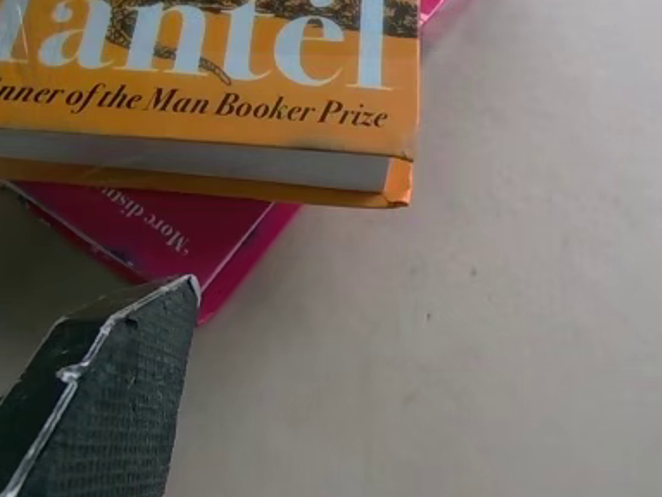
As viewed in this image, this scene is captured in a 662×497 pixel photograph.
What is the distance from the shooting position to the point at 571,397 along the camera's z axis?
197 millimetres

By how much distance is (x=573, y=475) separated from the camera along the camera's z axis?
187 mm

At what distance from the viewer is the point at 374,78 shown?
0.560 ft

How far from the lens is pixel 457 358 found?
20.0 cm

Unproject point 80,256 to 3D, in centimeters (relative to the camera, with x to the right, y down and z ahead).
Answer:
(-7.3, 0.2, 20.3)

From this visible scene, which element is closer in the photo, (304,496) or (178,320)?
(178,320)

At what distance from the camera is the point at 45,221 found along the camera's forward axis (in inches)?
7.97

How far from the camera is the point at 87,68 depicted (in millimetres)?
168

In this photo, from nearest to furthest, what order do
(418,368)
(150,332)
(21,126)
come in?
(150,332) < (21,126) < (418,368)

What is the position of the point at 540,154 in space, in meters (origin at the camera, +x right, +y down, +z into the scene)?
(0.073, -0.033, 0.230)

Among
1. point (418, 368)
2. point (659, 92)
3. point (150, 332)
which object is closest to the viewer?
point (150, 332)

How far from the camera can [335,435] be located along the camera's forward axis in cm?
18.9

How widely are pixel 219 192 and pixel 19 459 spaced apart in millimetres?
125

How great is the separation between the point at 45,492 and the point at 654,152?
23.1 centimetres

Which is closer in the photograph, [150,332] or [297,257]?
[150,332]

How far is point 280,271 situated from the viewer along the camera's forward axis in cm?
20.5

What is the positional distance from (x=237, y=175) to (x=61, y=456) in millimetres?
119

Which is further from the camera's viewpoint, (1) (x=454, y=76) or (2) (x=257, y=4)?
(1) (x=454, y=76)

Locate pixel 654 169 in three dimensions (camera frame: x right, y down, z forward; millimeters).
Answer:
(116, -28, 232)

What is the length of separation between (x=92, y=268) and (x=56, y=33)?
2.63 inches

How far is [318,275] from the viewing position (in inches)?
8.11

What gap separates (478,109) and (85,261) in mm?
139

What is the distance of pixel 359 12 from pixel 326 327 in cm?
9.0
